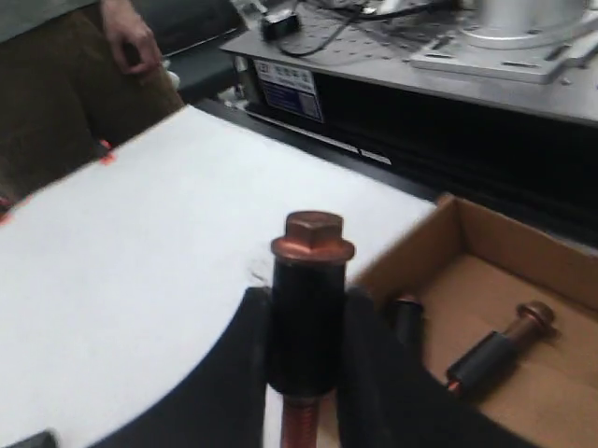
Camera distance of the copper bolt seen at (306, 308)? 10.3 centimetres
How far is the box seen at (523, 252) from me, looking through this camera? 26.4 centimetres
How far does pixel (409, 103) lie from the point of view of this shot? 41.8 centimetres
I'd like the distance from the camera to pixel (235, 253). 36.4 centimetres
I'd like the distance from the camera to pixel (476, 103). 34.8 centimetres
